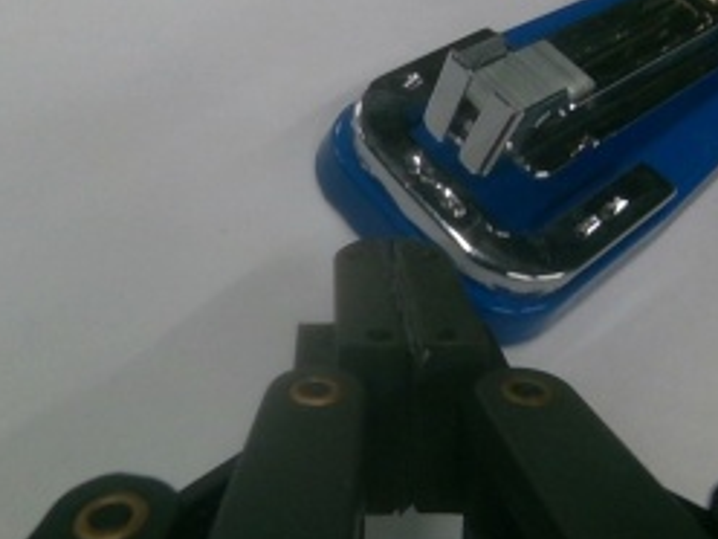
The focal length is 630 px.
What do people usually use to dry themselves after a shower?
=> A towel.
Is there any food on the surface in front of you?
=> No, none in view.
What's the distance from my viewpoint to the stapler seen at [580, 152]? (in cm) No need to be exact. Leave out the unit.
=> 11
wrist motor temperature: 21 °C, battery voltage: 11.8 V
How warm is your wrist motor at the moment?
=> My wrist motor is at 21 °C.
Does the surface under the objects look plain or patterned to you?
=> Plain, with no pattern.
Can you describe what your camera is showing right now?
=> My dark gripper reaches up from the bottom of the view with its fingers closed together. Just beyond the fingertips, a blue stapler with shiny metal parts extends out of view at the upper right. Everything rests on a plain, pale surface.
